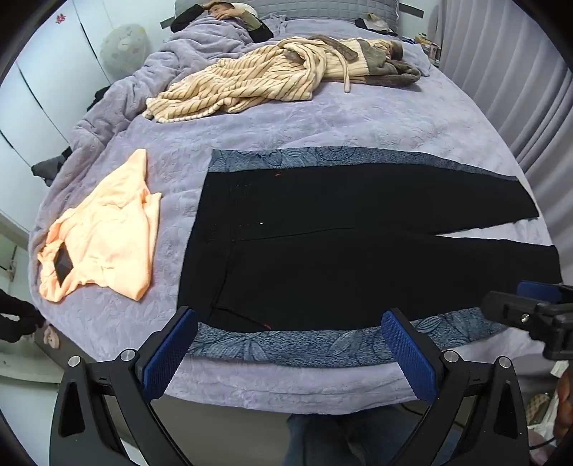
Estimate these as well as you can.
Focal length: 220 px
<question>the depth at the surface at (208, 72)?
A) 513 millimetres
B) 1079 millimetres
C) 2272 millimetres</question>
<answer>A</answer>
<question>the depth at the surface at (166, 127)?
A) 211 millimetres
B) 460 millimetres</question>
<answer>B</answer>
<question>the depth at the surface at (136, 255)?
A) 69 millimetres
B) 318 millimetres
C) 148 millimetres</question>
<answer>B</answer>
